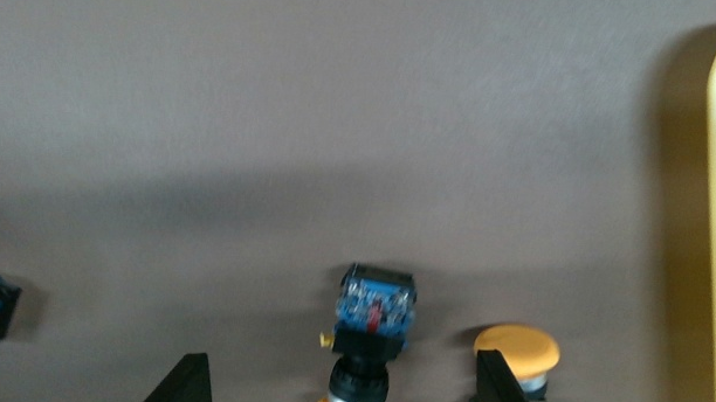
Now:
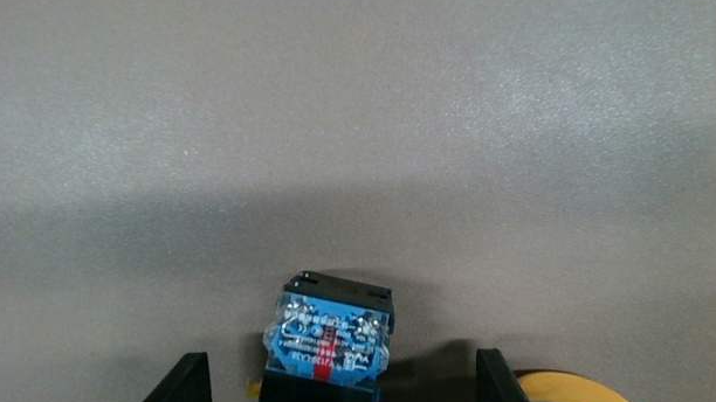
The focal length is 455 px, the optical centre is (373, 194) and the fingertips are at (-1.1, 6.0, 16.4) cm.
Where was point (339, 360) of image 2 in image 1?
[383, 321]
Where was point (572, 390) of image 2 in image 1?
[518, 335]
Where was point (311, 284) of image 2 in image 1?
[363, 272]
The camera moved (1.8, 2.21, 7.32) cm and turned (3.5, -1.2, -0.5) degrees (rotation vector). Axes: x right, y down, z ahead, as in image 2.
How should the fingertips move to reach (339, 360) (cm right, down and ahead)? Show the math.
Match in image 1: (383, 321)
Lens distortion: small
Without the rotation = (383, 321) rotated by (-3.5, 1.2, 0.5) degrees = (392, 352)
Shift in x = 392 - 339 = 53 px
Pixels from centre = 392 - 373 = 19 px
Depth = (focal length · move right - pixels from centre · move ahead) / shift = (455 · 1.8 - 19 · 7.32) / 53 = (819 - 139.08) / 53 = 679.92 / 53 = 12.8 cm
Right of the camera = (x - centre x) · depth / focal length = (339 - 373) · 12.8 / 455 = -1.0 cm
Down from the camera = (y - centre y) · depth / focal length = (360 - 194) · 12.8 / 455 = 4.7 cm
Offset = (right, down, depth) - fingertips = (-1.0, 4.7, 12.8) - (-1.1, 6.0, 16.4) = (0.1, -1.3, -3.6) cm
Is that point where the fingertips would close? maybe
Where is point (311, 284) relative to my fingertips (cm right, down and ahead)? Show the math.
Match in image 1: (363, 272)
Lens distortion: small
Without the rotation = (363, 272) rotated by (-3.5, 1.2, 0.5) degrees = (372, 301)
Shift in x = 372 - 311 = 61 px
Pixels from centre = 372 - 373 = -1 px
Depth = (focal length · move right - pixels from centre · move ahead) / shift = (455 · 1.8 - (-1) · 7.32) / 61 = (819 - (-7.32)) / 61 = 826.32 / 61 = 13.5 cm
Right of the camera = (x - centre x) · depth / focal length = (311 - 373) · 13.5 / 455 = -1.8 cm
Down from the camera = (y - centre y) · depth / focal length = (284 - 194) · 13.5 / 455 = 2.7 cm
Offset = (right, down, depth) - fingertips = (-1.8, 2.7, 13.5) - (-1.1, 6.0, 16.4) = (-0.7, -3.3, -2.9) cm
Is that point where the fingertips would close? no
